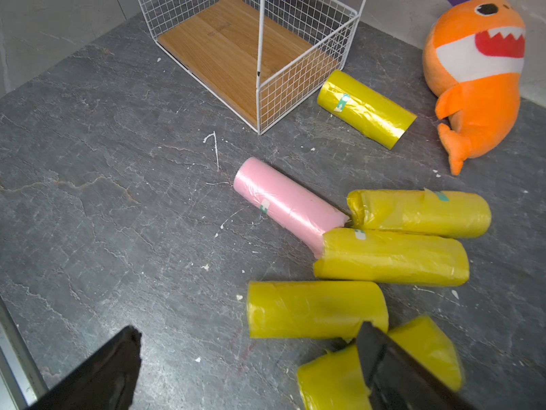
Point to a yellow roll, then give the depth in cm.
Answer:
(332, 383), 20.1 cm
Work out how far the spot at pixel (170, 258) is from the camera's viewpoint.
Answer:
Roughly 27.4 cm.
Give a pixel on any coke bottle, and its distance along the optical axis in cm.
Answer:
Can't see any coke bottle.
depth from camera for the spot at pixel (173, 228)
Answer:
Roughly 29.0 cm.
